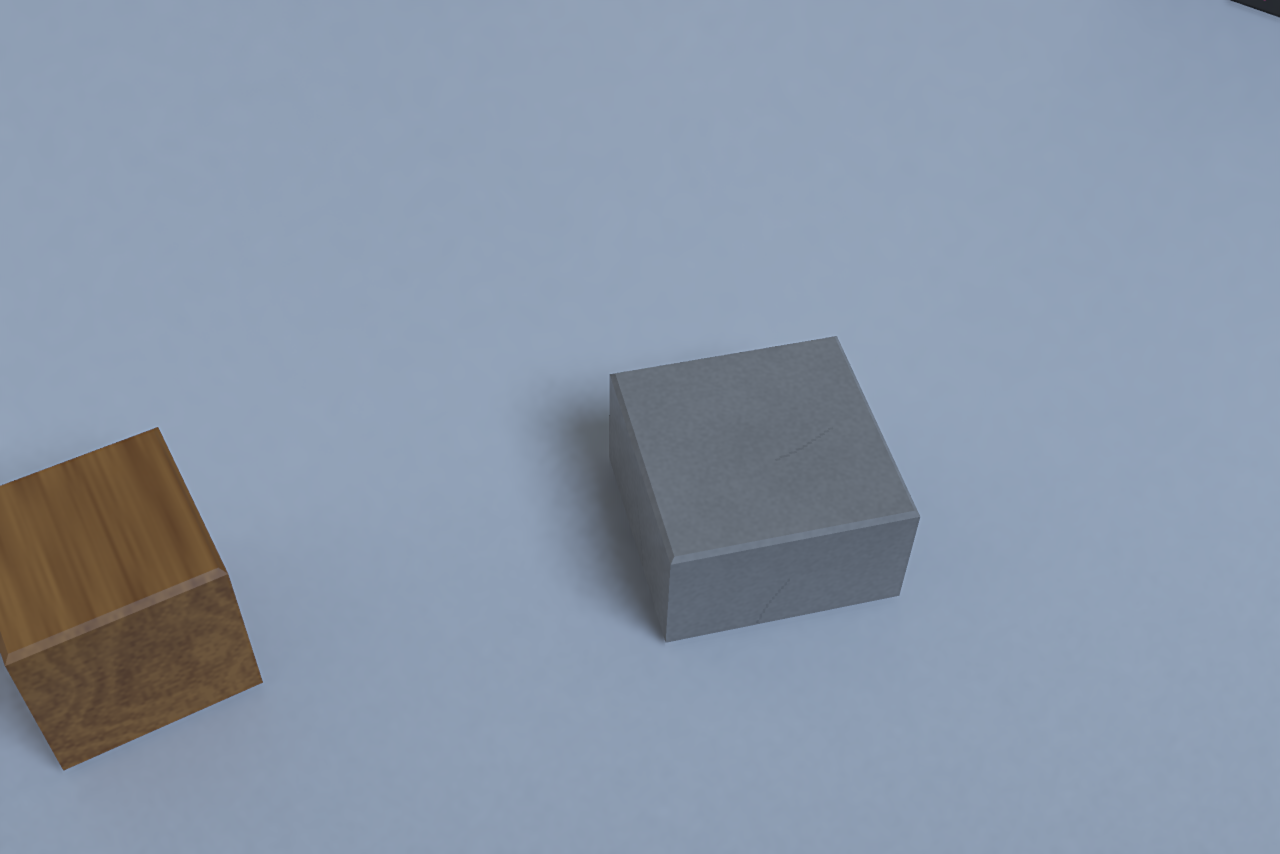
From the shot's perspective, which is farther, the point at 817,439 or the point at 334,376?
the point at 334,376

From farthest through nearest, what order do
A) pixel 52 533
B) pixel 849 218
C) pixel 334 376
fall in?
pixel 849 218 > pixel 334 376 > pixel 52 533

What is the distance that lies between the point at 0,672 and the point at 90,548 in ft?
0.105

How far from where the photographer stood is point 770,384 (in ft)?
0.687

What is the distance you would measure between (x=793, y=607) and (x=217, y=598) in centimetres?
7.5

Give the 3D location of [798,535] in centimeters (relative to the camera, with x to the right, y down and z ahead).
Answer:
(2.0, 1.4, 19.3)

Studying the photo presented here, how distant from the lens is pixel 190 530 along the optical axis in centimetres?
18.3

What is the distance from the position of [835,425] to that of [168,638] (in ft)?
0.296

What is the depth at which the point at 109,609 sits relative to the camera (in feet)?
0.574

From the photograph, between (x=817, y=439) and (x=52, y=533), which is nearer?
(x=52, y=533)

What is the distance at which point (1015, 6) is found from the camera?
0.305 metres

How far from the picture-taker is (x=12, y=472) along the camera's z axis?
0.221 m

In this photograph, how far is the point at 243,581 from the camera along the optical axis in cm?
21.0

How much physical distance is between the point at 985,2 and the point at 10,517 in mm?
214

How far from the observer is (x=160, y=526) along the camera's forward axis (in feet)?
0.600

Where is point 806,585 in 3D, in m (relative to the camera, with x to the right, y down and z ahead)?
(0.022, 0.021, 0.202)

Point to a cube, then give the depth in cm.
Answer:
(115, 600), 17.6 cm

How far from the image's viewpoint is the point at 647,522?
20.1 cm
